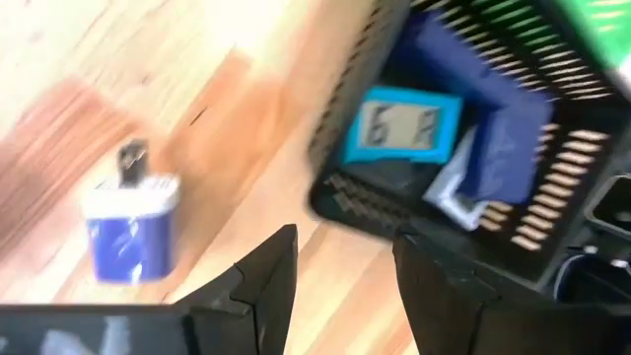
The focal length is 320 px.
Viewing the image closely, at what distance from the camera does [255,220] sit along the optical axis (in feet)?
0.523

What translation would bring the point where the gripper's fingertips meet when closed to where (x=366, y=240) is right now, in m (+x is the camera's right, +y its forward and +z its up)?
(0.018, 0.079, -0.016)

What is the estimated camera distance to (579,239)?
25.1 cm

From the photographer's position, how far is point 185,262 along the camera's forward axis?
0.152 metres

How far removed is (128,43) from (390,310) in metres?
0.207

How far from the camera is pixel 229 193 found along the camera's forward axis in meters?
0.150

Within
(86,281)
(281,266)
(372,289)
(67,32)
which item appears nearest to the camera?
(281,266)

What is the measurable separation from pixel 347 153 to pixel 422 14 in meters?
0.064

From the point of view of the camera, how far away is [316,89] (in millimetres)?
151

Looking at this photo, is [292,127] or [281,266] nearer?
[281,266]

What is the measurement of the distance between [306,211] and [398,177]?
0.056 m

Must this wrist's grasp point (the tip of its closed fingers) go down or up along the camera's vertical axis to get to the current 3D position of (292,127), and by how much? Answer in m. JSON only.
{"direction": "up", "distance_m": 0.044}

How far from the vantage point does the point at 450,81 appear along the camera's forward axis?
14.5 centimetres

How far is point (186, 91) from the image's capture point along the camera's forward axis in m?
0.131

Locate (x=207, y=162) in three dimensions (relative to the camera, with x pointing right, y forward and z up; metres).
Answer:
(-0.050, 0.143, 0.008)

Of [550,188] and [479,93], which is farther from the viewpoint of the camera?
[550,188]

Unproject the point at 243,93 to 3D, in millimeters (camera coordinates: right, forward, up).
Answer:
(-33, 139, 38)

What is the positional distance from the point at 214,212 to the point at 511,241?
16.8 cm

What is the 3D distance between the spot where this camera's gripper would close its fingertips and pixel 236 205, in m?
0.067

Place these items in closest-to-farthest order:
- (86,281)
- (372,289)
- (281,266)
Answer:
(281,266) < (86,281) < (372,289)

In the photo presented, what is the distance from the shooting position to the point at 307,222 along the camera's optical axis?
0.170m

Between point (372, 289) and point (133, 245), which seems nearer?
point (133, 245)

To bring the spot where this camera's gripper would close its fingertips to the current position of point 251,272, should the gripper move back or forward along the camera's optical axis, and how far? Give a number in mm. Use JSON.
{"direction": "back", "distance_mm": 40}

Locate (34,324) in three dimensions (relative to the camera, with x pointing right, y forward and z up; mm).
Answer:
(-31, 35, -16)

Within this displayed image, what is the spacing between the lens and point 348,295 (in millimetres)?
197

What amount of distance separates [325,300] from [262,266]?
0.131 meters

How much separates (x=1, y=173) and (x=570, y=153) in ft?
0.870
